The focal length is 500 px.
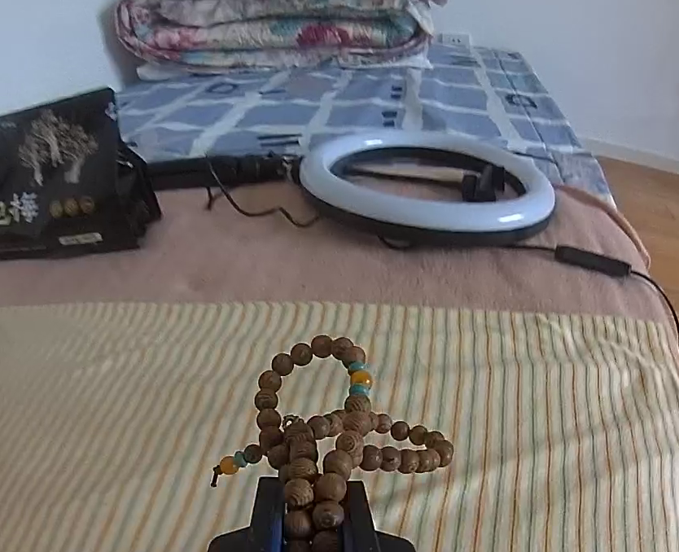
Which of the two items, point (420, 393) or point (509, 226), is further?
point (509, 226)

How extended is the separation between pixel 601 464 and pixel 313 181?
336 millimetres

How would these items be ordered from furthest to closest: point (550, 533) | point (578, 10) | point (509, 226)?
point (578, 10), point (509, 226), point (550, 533)

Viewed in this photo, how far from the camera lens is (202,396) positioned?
0.924 ft

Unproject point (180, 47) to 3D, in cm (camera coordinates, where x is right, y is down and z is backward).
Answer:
(-35.5, -55.1, -105.2)

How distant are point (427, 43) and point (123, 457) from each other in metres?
1.03

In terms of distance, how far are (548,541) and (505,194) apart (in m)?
0.34

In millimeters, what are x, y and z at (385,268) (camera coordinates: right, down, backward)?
(36, -6, -392)

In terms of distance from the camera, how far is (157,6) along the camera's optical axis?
99.6 cm

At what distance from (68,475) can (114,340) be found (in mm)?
114

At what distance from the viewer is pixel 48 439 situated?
259 millimetres

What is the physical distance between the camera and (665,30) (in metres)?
1.18

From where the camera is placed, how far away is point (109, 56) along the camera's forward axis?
1080 mm

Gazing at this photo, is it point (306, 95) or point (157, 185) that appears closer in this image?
point (157, 185)

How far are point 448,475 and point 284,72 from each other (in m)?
0.99

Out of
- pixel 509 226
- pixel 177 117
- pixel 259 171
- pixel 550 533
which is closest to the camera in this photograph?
pixel 550 533

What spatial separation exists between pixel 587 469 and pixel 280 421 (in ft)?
0.62

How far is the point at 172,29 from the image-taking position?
103.3 centimetres

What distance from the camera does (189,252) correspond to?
1.400 feet

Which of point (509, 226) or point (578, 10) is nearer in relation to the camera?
point (509, 226)

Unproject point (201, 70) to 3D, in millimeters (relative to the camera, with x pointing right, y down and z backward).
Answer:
(-312, -498, -1089)

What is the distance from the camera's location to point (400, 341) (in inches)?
12.45

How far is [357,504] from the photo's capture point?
10.0 centimetres
